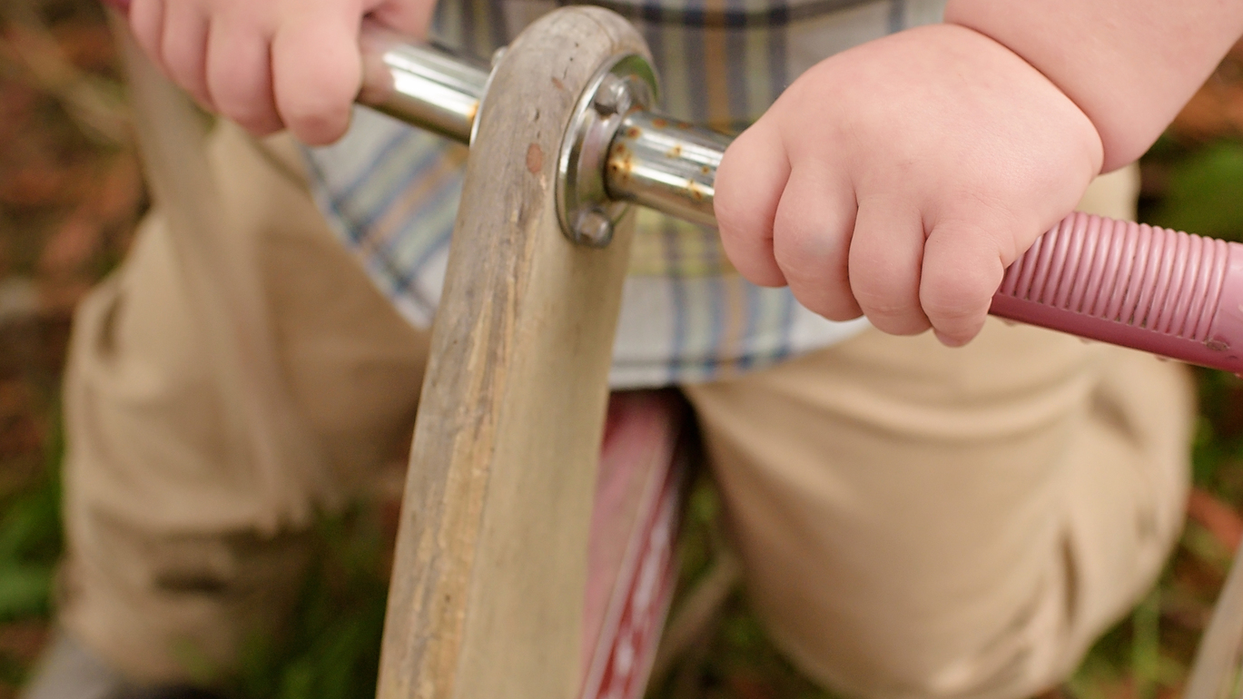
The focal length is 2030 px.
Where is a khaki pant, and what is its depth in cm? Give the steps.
Pixel: (807, 471)
Endpoints: (72, 417), (1179, 516)
Size in pixels = sqrt((1179 - 72)**2 + (516 - 417)**2) = 1111 px
Actual size ~ 30.0 cm
Depth = focal length * actual size / size in pixels = 2030 * 30.0 / 1111 = 54.8 cm
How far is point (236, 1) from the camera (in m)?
0.396
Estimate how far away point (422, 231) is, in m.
0.480
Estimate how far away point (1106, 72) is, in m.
0.366
